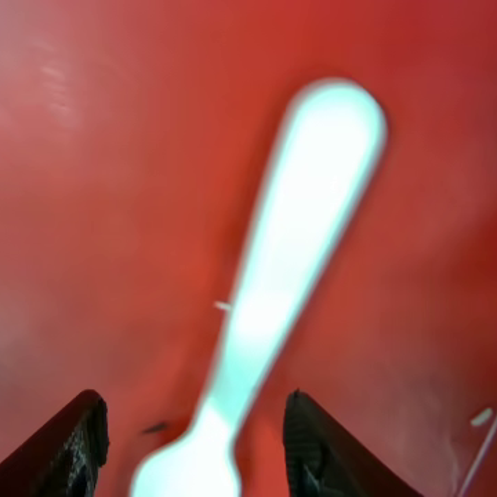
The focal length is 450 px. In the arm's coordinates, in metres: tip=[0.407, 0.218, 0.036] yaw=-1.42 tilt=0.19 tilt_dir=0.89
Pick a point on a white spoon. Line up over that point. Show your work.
White spoon: pixel (330, 140)
Where the gripper would land: (211, 325)
Offset right in the picture ≈ 0.029 m
Offset up in the picture ≈ 0.054 m
Picture right, in the arm's axes = (cos(yaw), sin(yaw)) = (cos(-1.42), sin(-1.42)) = (0.150, -0.989)
Picture up, in the arm's axes = (-sin(yaw), cos(yaw)) = (0.989, 0.150)
Move = offset right × picture right + offset up × picture up = 0.029 × (0.150, -0.989) + 0.054 × (0.989, 0.150) = (0.058, -0.021) m
Target = tip + move = (0.407, 0.218) + (0.058, -0.021) = (0.465, 0.197) m
Distance to move = √(0.058² + (-0.021)²) = 0.062 m
Lined up before the move (within 0.02 m)? 0.062 ≥ 0.02, so no
